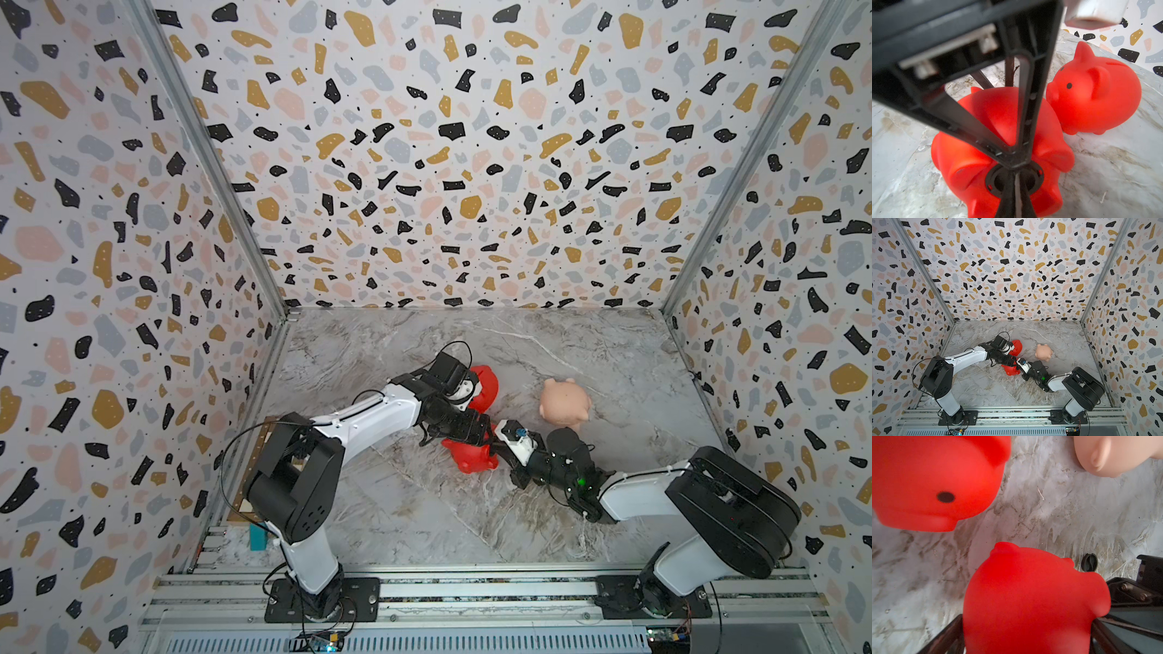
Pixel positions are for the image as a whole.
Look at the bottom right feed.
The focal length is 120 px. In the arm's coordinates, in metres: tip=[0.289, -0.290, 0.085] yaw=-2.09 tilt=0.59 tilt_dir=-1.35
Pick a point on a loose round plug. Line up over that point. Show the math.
Loose round plug: pixel (1089, 562)
Going straight down, the gripper lands at: (1026, 619)
Error right in the image ≈ 0.157 m
Error up in the image ≈ 0.018 m
Image right, in the arm's axes = (cos(yaw), sin(yaw)) = (cos(-2.09), sin(-2.09)) = (-0.496, -0.868)
Image up, in the arm's axes = (-sin(yaw), cos(yaw)) = (0.868, -0.496)
Move = error right × image right + error up × image up = 0.157 × (-0.496, -0.868) + 0.018 × (0.868, -0.496) = (-0.062, -0.145) m
New position = tip + move = (0.289, -0.290) + (-0.062, -0.145) = (0.227, -0.435) m
Length of the move = √((-0.062)² + (-0.145)²) = 0.158 m
Already lined up (within 0.02 m)? 0.158 ≥ 0.02, so no
